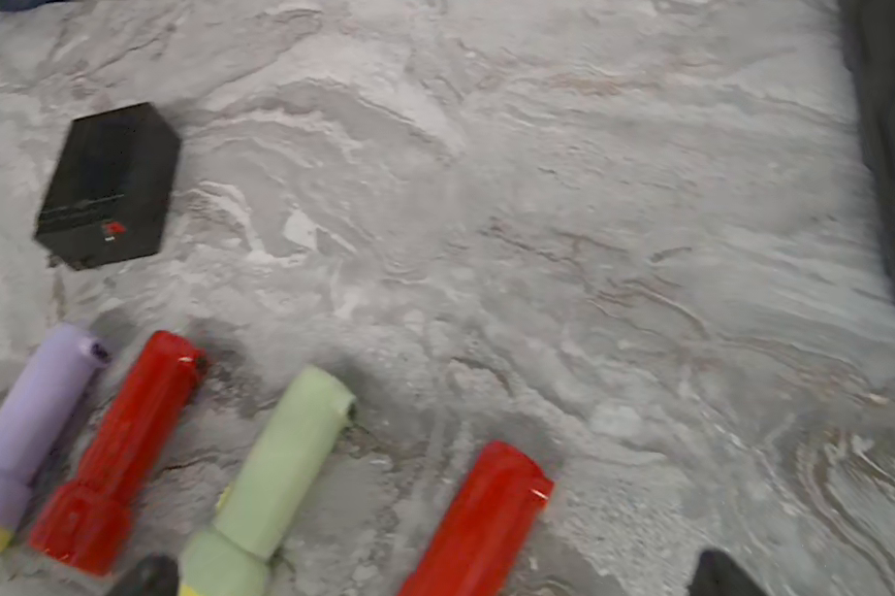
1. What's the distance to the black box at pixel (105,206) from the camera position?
About 46.4 centimeters
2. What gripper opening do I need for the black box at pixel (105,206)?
About 8.0 centimeters
